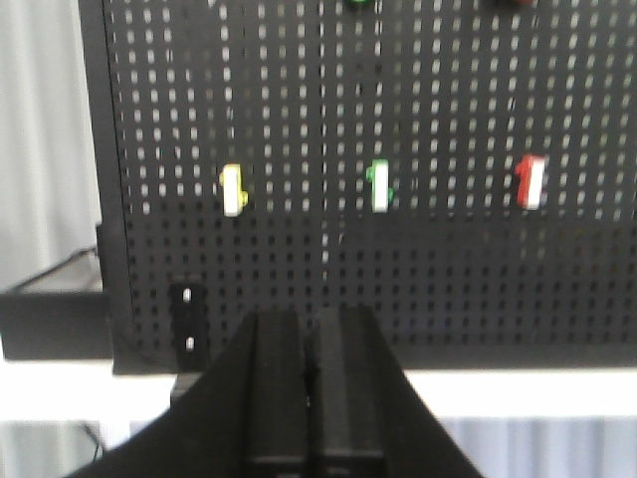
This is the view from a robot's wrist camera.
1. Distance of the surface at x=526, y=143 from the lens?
423 mm.
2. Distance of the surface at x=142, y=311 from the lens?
458 mm.
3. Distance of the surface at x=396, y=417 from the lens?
77 mm.
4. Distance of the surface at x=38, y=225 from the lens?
1214 mm.
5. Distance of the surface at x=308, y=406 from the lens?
83 mm.
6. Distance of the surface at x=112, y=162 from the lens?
432 mm.
